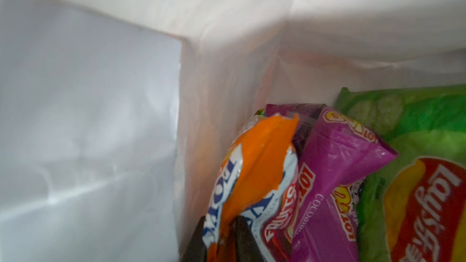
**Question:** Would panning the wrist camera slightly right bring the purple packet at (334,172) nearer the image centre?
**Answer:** Yes.

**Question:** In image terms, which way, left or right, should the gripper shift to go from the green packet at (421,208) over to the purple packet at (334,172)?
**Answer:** Left.

